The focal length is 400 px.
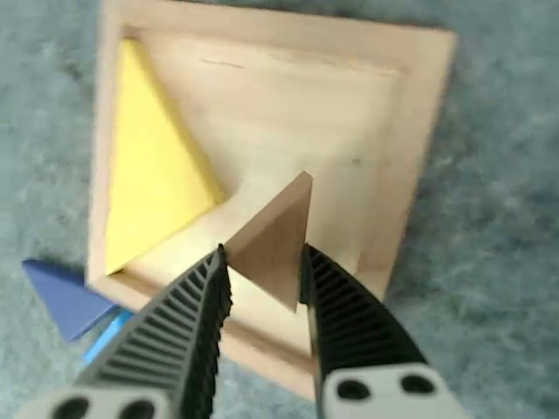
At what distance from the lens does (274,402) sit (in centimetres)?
14.3

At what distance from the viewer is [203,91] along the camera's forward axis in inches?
5.21

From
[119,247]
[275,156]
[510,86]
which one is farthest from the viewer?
[119,247]

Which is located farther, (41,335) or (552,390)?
(41,335)

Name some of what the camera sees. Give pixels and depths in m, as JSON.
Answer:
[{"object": "large yellow triangle", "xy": [152, 175], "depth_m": 0.144}]

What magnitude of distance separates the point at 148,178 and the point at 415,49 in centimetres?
9.7

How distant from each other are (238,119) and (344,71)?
36 millimetres

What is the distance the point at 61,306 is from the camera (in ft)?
0.591

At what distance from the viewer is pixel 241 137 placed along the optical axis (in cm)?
13.0

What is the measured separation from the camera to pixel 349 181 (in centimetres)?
11.9

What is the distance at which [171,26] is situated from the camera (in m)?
0.130

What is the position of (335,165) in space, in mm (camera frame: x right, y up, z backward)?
(20, 12, -120)

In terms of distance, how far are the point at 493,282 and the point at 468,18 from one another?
0.072 m

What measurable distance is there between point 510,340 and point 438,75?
0.077 m

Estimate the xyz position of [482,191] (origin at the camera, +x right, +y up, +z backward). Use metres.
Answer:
(0.058, 0.004, -0.109)

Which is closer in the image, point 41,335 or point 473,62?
point 473,62

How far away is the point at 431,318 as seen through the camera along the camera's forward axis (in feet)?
0.391

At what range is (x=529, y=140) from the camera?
10.4cm
